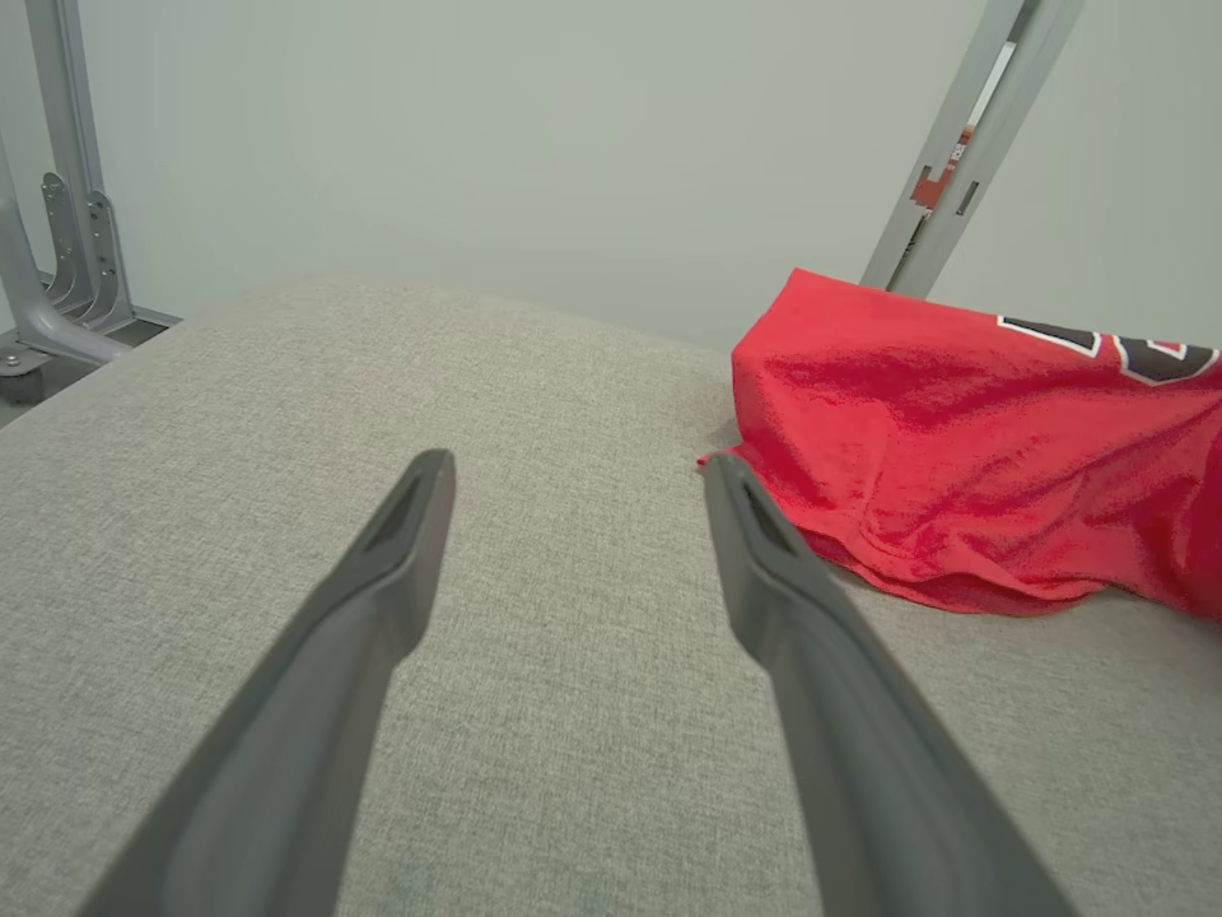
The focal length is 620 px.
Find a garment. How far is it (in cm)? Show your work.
Location: (1015, 462)
Edge pixels: (1036, 614), (1090, 331)
Apparent span = √((1090 - 1036)² + (614 - 331)²) = 288 px
True span ≈ 13.2 cm
Depth = focal length · true span / apparent span = 620 · 13.2 / 288 = 28.4 cm
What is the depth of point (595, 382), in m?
0.369
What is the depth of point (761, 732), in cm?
20.6
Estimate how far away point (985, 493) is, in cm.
27.9
